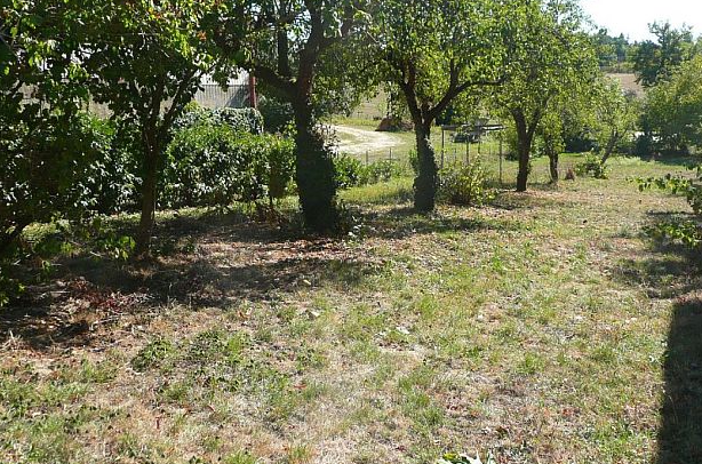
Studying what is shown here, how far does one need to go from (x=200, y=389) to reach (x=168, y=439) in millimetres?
801

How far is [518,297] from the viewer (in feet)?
25.7

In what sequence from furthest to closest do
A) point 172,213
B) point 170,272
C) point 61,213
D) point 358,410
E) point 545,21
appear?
point 545,21
point 172,213
point 170,272
point 61,213
point 358,410

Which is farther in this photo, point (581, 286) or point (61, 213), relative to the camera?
point (581, 286)

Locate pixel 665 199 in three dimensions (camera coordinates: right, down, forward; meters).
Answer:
(9.32, -0.97, 20.00)

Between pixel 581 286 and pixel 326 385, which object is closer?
pixel 326 385

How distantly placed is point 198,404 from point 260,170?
31.2 feet

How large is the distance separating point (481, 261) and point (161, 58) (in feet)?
16.9

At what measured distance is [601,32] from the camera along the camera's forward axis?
20.3 m

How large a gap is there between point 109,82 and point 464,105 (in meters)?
11.0

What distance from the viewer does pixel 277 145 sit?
44.5 feet

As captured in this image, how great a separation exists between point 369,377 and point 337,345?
2.44 ft

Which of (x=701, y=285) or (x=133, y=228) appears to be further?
(x=133, y=228)

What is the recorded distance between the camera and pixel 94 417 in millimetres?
4473

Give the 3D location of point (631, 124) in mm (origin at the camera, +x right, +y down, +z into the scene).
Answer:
(13186, -5079, 31688)

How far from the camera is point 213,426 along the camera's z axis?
14.8 feet

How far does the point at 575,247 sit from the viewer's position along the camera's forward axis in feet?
36.3

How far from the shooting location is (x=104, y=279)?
25.2 feet

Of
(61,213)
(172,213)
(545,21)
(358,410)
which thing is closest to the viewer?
(358,410)

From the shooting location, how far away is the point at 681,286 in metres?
8.30

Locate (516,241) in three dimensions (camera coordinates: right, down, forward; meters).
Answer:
(2.78, 0.16, 11.42)

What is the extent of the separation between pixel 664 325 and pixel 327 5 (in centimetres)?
572

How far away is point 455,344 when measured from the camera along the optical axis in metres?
6.20
